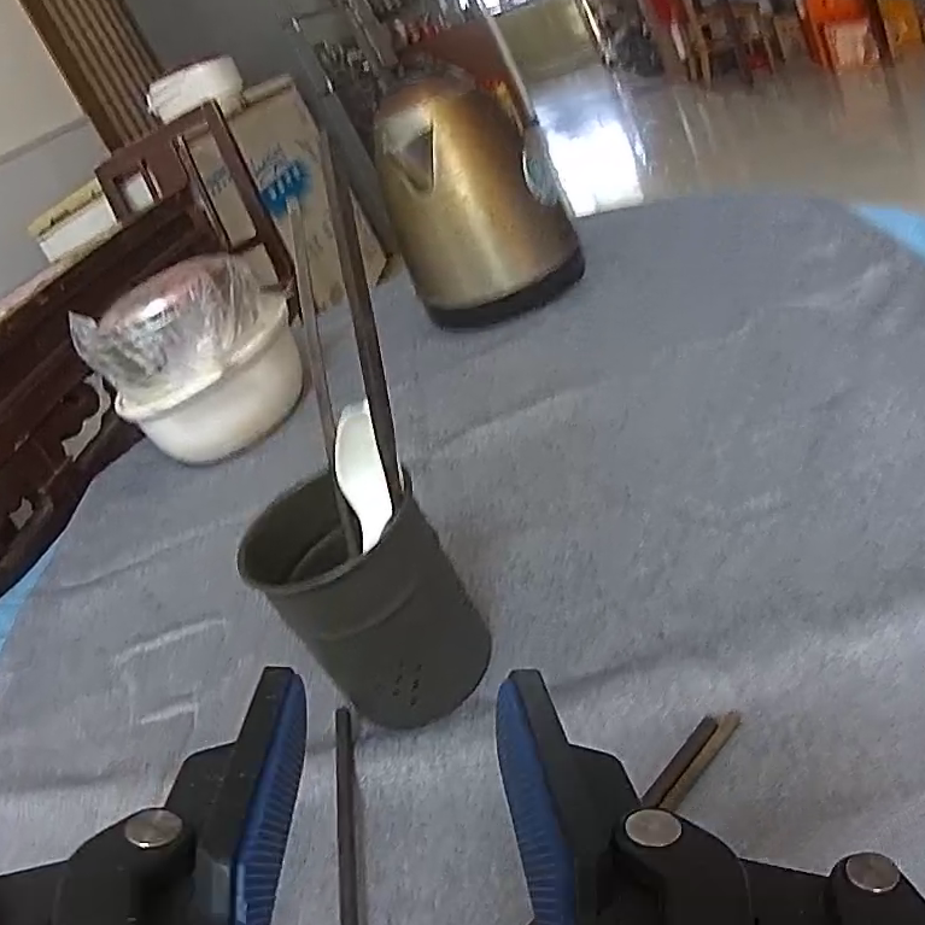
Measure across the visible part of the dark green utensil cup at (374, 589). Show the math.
Actual size ≈ 12.4 cm
Edges: (290, 490), (467, 697)
Apparent size = √((467 − 290)² + (697 − 490)²) = 272 px
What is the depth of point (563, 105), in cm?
402.1
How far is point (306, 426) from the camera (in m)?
0.63
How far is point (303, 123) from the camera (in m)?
2.45
